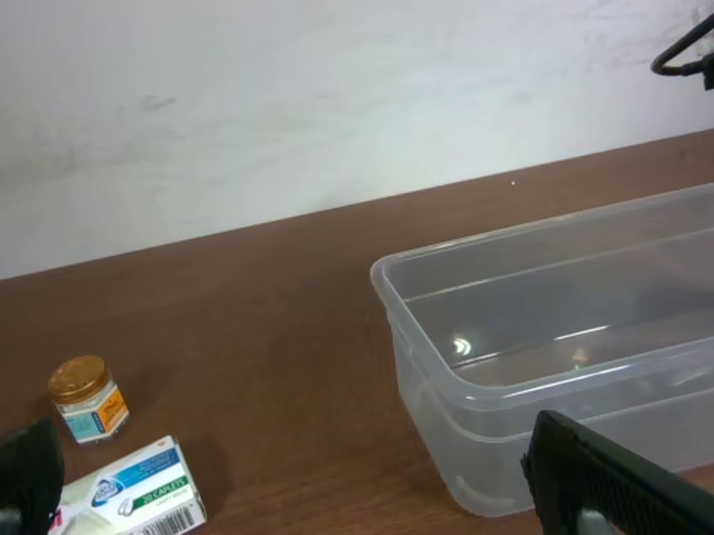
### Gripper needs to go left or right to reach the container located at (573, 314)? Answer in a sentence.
With the gripper as reference, the container located at (573, 314) sits to the right.

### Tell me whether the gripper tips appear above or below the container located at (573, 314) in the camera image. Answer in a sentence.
In the camera image, the gripper tips are below the container located at (573, 314).

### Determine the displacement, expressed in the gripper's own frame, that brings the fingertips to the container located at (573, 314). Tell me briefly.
You'd move 0.197m to the right, 0.109m down and 0.225m forward.

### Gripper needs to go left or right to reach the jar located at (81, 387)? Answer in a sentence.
With the gripper as reference, the jar located at (81, 387) sits to the left.

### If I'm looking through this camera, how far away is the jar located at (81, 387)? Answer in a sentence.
The camera sees the jar located at (81, 387) at a depth of 0.314m.

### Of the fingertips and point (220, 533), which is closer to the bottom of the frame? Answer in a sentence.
Point (220, 533) is closer to the bottom edge than the fingertips.

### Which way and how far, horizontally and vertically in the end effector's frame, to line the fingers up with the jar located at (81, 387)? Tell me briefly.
Move 0.143m to the left and 0.136m down.

